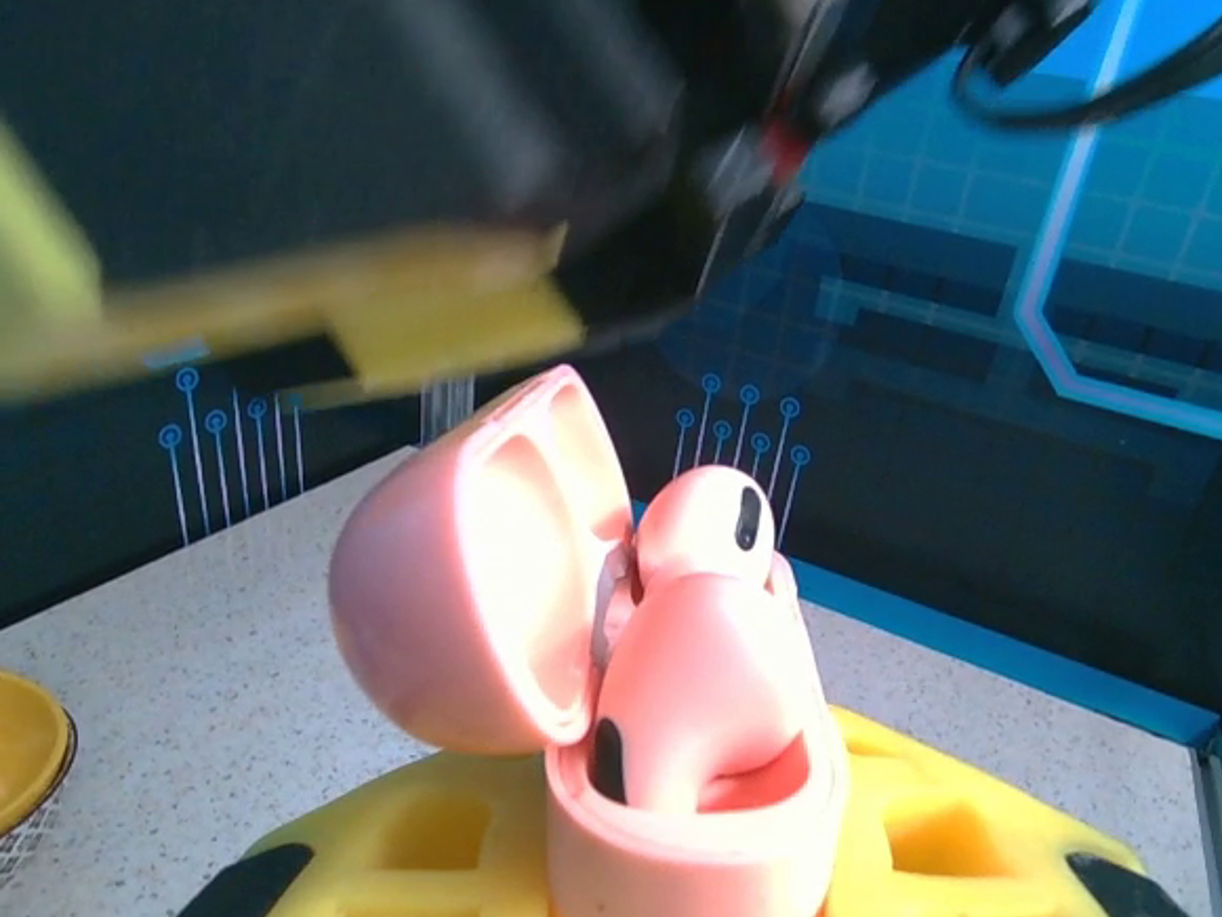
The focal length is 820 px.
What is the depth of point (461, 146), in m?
0.059
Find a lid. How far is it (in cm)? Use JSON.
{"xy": [470, 564], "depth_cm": 5.2}
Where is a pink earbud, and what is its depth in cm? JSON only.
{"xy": [703, 697], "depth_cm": 5.4}
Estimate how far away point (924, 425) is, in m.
0.645
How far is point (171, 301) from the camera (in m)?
0.065
